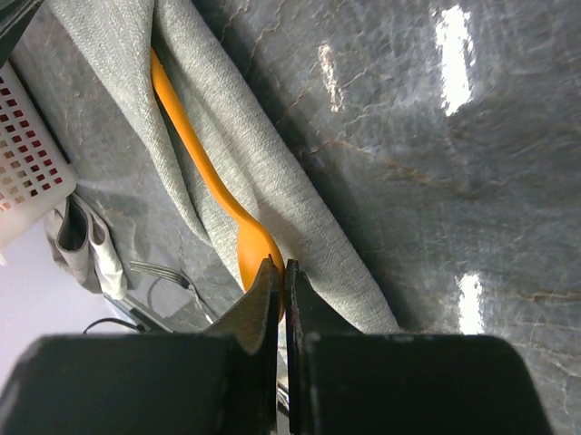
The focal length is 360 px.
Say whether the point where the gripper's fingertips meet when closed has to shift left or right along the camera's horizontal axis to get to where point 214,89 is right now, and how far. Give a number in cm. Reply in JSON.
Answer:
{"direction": "left", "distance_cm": 2.6}

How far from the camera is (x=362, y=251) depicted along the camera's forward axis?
0.494ft

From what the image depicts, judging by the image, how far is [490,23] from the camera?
0.082 metres

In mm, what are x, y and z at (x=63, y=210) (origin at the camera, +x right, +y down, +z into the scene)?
(-272, -9, 423)

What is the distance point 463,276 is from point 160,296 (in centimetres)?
38.8

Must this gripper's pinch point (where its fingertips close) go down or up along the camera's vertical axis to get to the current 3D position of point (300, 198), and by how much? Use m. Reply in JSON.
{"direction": "up", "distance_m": 0.028}

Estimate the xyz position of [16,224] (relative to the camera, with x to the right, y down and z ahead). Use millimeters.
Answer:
(-267, 6, 344)

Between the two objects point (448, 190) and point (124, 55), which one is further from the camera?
point (124, 55)

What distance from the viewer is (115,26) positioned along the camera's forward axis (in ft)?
0.460

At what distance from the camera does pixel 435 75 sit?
0.315ft

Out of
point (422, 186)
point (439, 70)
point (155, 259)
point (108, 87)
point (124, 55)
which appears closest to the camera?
point (439, 70)

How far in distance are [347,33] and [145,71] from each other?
0.079m

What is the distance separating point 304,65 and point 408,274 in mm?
88

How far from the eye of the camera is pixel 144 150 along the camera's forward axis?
24.5 centimetres

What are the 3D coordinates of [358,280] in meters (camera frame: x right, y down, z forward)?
(0.027, 0.024, 0.138)

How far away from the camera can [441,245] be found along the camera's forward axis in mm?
123

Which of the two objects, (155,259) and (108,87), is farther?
(155,259)

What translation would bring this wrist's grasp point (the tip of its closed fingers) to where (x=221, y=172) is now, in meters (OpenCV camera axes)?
(-0.028, -0.041, 0.008)

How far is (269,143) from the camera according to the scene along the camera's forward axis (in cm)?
13.1

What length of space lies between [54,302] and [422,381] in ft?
2.772

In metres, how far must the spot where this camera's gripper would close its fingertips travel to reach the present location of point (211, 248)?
0.117

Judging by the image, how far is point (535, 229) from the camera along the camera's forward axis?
9.9 centimetres

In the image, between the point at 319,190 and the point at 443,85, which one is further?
the point at 319,190

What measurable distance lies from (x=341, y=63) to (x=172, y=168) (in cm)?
9.2

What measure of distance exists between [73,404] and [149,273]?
40.8cm

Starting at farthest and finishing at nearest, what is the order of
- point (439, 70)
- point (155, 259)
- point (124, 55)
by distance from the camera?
point (155, 259), point (124, 55), point (439, 70)

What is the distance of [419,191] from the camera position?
118 mm
